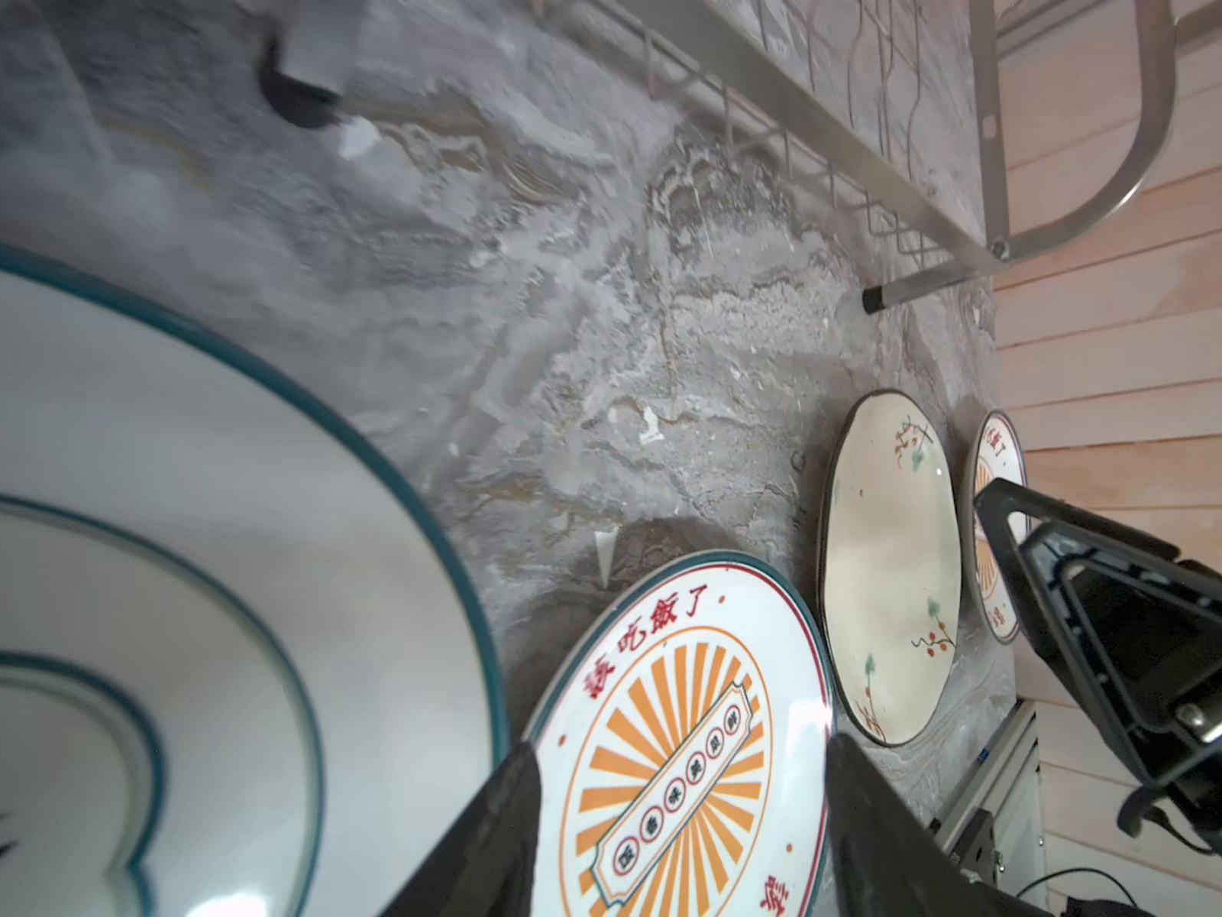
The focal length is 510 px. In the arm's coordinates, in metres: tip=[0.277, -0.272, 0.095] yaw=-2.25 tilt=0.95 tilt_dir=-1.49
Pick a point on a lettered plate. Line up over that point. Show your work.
Lettered plate: at (684, 714)
Going straight down, the gripper lands at: (492, 680)
Offset right in the image ≈ 0.074 m
Offset up in the image ≈ -0.024 m
Image right, in the arm's axes = (cos(yaw), sin(yaw)) = (cos(-2.25), sin(-2.25)) = (-0.628, -0.778)
Image up, in the arm's axes = (-sin(yaw), cos(yaw)) = (0.778, -0.628)
Move = offset right × image right + offset up × image up = 0.074 × (-0.628, -0.778) + (-0.024) × (0.778, -0.628) = (-0.065, -0.042) m
Target = tip + move = (0.277, -0.272) + (-0.065, -0.042) = (0.212, -0.314) m
Distance to move = √((-0.065)² + (-0.042)²) = 0.077 m
Lined up before moving (within 0.02 m)? 0.077 ≥ 0.02, so no
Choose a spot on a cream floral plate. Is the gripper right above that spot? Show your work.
Cream floral plate: at (888, 529)
Going straight down, the gripper lands at: (492, 680)
Offset right in the image ≈ 0.265 m
Offset up in the image ≈ 0.042 m
Image right, in the arm's axes = (cos(yaw), sin(yaw)) = (cos(-2.25), sin(-2.25)) = (-0.628, -0.778)
Image up, in the arm's axes = (-sin(yaw), cos(yaw)) = (0.778, -0.628)
Move = offset right × image right + offset up × image up = 0.265 × (-0.628, -0.778) + 0.042 × (0.778, -0.628) = (-0.134, -0.233) m
Target = tip + move = (0.277, -0.272) + (-0.134, -0.233) = (0.143, -0.505) m
Distance to move = √((-0.134)² + (-0.233)²) = 0.269 m
Lined up (within 0.02 m)? 0.269 ≥ 0.02, so no
